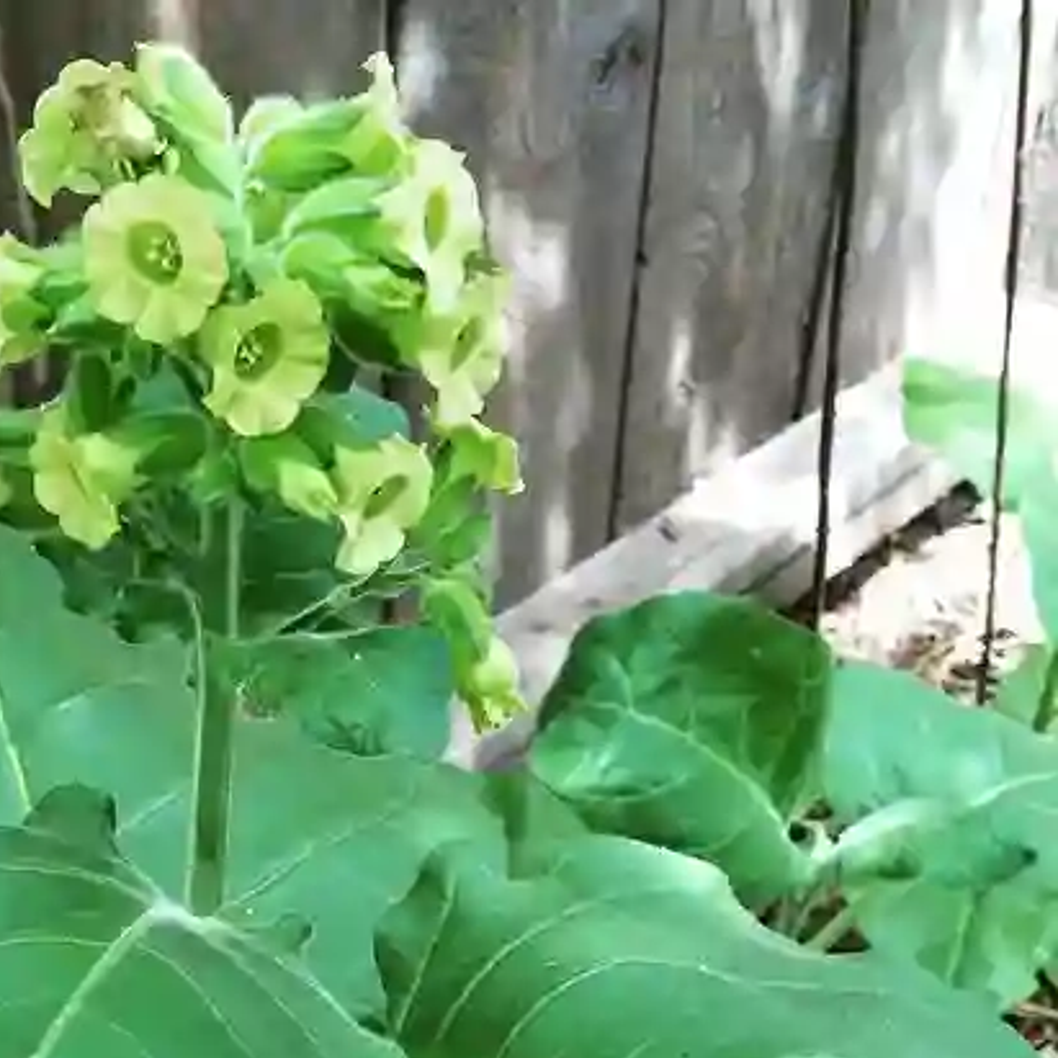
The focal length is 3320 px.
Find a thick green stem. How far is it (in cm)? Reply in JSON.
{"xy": [214, 711], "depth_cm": 92.4}
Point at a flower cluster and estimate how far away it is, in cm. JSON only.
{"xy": [245, 333], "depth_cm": 83.0}
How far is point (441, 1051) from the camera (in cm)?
92.4
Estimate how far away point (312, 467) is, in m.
0.847
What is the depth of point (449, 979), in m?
0.931
